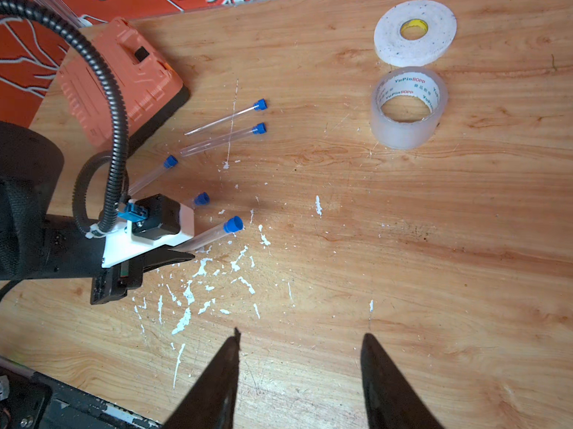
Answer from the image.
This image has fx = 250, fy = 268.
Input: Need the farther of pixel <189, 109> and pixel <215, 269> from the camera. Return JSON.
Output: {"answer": "pixel <189, 109>"}
